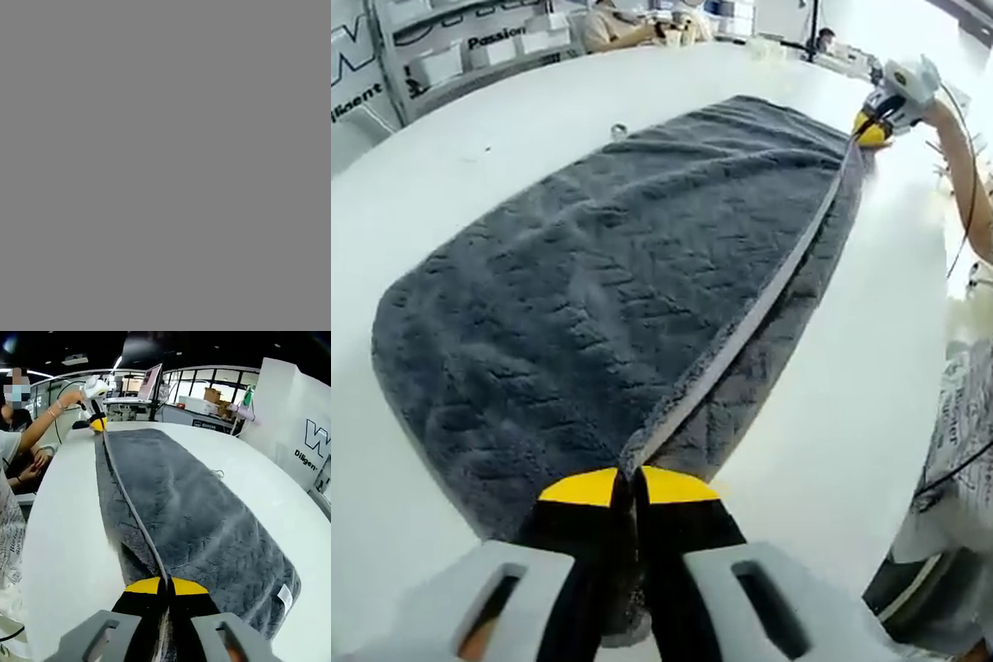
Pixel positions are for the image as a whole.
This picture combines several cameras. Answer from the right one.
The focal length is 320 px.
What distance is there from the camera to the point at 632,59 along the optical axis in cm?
71.3

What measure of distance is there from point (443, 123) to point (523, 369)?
710 millimetres

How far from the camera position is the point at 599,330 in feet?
0.62

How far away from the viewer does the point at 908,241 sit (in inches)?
10.14

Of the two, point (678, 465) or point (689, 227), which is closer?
point (678, 465)

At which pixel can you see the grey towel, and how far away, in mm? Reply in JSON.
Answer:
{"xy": [576, 308], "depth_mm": 194}

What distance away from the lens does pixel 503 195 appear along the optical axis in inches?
10.79

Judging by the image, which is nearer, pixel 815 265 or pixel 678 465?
pixel 678 465

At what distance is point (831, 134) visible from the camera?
38.9 centimetres

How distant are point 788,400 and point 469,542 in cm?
19.7

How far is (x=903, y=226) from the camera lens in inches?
10.69

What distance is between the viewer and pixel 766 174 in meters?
0.29

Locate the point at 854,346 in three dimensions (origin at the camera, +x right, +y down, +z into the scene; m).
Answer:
(0.133, 0.011, 0.189)

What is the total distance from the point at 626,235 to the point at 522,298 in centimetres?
9.0

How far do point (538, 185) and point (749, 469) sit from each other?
29.7 cm

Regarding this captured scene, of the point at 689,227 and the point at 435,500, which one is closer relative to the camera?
the point at 435,500

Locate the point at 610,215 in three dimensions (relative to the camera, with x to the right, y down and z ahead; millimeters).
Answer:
(-41, -94, 241)

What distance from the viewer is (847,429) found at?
0.524ft

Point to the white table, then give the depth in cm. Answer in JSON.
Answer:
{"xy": [396, 186], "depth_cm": 32.2}
